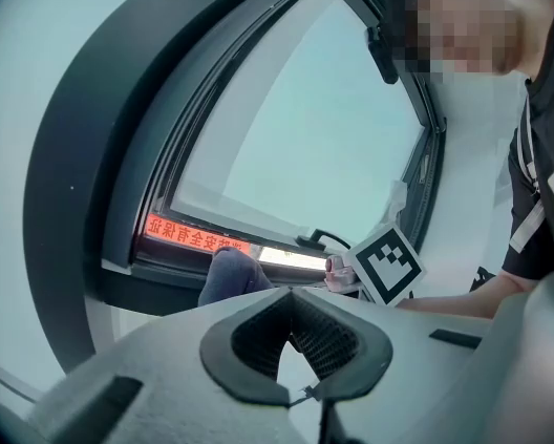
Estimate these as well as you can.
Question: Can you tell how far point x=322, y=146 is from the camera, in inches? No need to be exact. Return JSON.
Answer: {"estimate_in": 15}

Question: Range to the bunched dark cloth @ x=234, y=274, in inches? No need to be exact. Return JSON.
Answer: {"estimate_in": 6}

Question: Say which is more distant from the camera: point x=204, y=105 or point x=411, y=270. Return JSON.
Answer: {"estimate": "point x=204, y=105"}

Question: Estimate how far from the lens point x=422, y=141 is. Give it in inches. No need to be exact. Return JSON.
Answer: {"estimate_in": 21}

